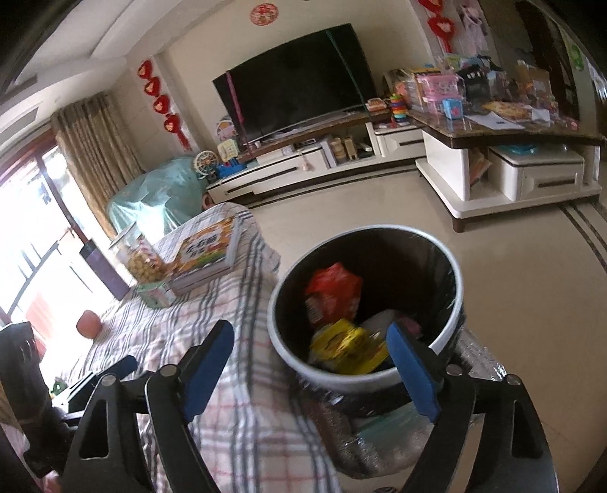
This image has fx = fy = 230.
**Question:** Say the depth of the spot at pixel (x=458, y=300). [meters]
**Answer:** About 0.163m from the camera.

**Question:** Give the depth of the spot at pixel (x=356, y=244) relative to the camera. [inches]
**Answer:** Estimated at 11.7in.

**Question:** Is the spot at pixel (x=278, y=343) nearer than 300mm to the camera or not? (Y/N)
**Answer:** Y.

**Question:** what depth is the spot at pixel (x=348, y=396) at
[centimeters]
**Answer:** Maybe 16.5cm.

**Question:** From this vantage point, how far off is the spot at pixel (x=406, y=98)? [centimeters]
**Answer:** Roughly 118.5cm.

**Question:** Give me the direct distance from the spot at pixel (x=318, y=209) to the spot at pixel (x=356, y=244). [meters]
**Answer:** Roughly 1.237m.

